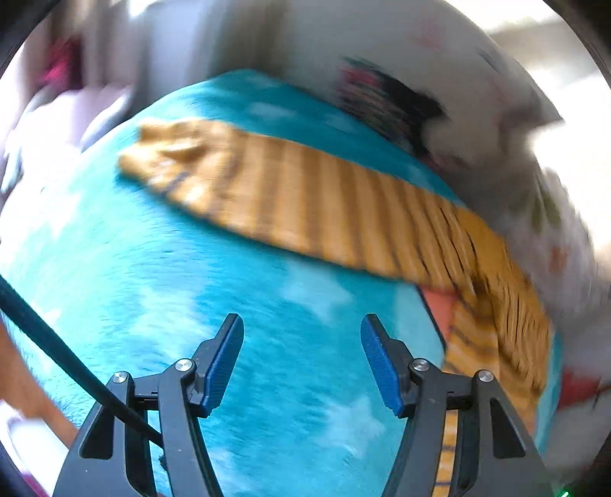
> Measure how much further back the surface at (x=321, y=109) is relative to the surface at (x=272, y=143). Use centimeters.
That's about 7.9 centimetres.
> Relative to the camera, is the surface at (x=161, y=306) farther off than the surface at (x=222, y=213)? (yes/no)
No.
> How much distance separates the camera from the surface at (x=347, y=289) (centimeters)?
The depth is 19.1 centimetres.
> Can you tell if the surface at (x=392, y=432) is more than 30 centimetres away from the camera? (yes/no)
No.
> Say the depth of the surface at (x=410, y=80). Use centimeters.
About 20.1 centimetres from the camera.
